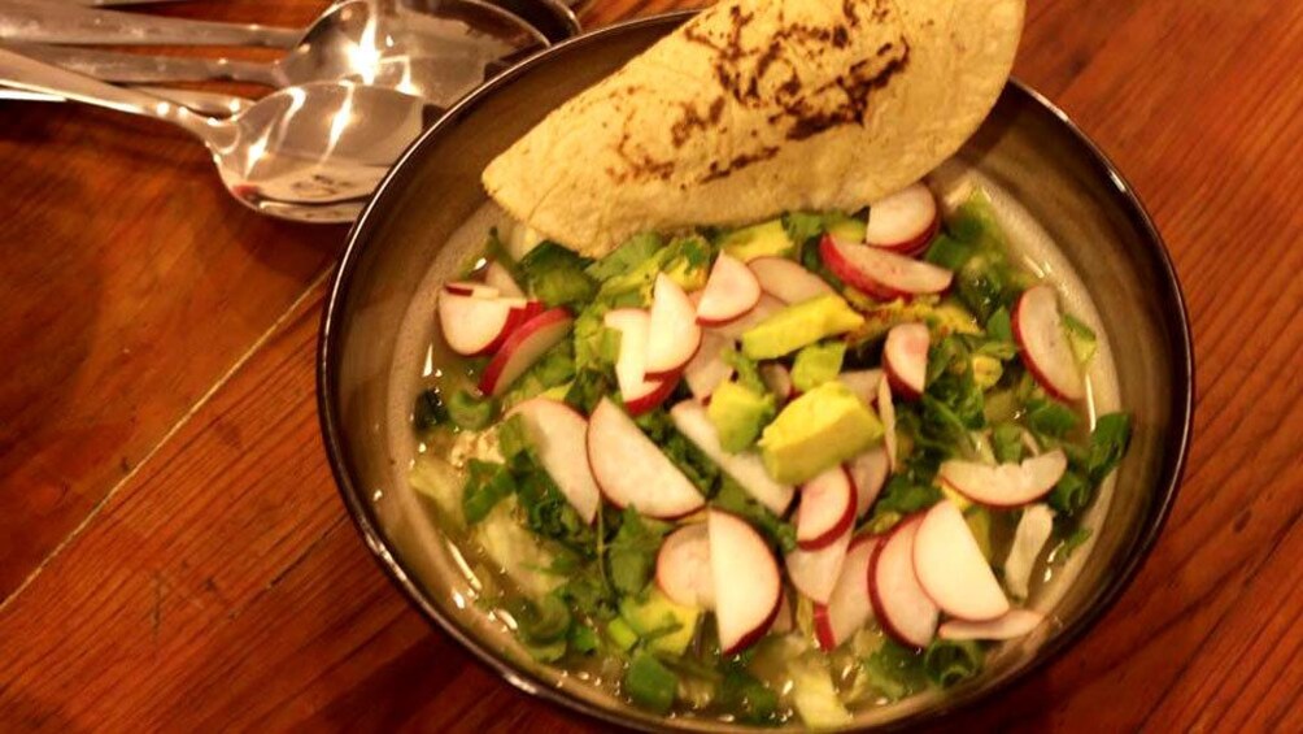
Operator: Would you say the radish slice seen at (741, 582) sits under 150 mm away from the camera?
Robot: No.
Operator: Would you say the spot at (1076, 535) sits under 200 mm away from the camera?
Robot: No.
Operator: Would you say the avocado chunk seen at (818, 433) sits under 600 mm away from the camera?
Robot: Yes.
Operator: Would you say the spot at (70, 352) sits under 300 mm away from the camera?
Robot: No.
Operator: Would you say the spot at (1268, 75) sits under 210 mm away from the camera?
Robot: No.
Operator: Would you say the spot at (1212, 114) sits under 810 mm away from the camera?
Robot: Yes.
